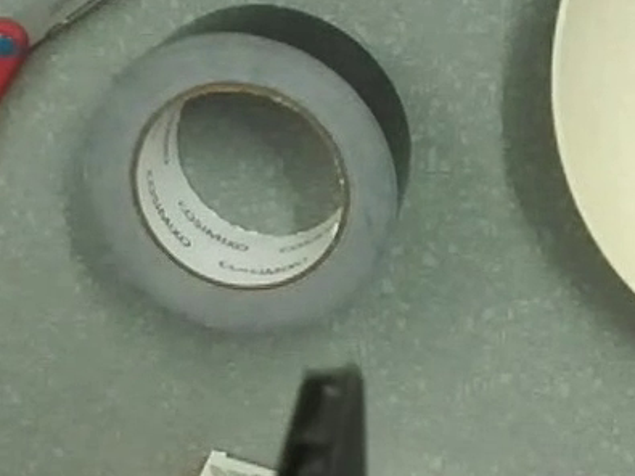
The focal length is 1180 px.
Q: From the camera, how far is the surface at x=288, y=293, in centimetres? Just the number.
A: 45.3
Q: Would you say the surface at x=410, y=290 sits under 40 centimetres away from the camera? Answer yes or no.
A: No.
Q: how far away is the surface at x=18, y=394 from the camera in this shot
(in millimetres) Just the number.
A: 553
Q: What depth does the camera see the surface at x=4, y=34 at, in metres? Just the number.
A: 0.477
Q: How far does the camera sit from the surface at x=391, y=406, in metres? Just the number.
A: 0.521
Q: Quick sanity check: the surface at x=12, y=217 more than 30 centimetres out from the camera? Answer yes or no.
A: Yes.
